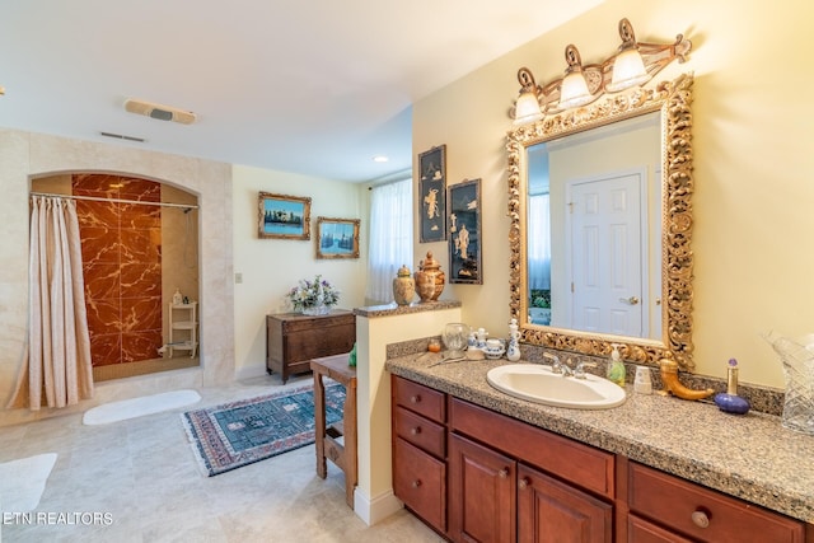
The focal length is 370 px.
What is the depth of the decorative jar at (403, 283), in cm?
207.4
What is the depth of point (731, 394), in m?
1.222
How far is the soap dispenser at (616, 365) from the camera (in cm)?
149.5
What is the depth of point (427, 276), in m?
2.201
